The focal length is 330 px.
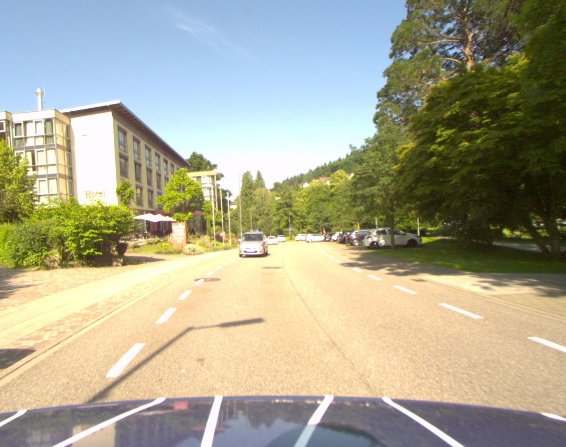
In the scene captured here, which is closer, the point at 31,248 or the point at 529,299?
the point at 529,299

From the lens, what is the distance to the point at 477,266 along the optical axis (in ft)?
45.1

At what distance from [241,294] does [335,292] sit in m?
2.44

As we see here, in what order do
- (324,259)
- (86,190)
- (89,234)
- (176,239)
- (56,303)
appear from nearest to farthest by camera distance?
(56,303), (89,234), (324,259), (176,239), (86,190)

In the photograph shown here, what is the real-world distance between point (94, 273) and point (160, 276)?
3.11 metres

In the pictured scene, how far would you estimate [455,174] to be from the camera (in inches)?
588

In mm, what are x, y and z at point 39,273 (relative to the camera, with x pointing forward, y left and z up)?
(11499, 9842, -2003)

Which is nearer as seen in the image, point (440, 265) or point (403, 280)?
point (403, 280)

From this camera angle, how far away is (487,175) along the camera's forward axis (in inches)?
585

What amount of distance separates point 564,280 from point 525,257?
829cm

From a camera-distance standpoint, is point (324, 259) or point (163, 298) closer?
point (163, 298)

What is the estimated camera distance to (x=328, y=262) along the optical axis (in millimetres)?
17344

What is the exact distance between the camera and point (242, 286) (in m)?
9.71

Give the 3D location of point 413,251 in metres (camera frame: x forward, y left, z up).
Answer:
(22.03, -7.60, -1.76)

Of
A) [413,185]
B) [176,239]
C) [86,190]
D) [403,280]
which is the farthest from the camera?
[86,190]

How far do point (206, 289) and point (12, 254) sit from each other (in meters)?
8.99

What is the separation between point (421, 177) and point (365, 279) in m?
6.17

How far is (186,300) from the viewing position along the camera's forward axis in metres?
7.70

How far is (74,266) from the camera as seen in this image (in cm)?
1278

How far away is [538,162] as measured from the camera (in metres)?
11.6

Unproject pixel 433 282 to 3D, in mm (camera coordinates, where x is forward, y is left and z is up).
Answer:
(10454, -4154, -1713)

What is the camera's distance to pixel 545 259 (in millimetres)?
15756

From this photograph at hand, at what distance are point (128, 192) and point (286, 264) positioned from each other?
54.6 ft
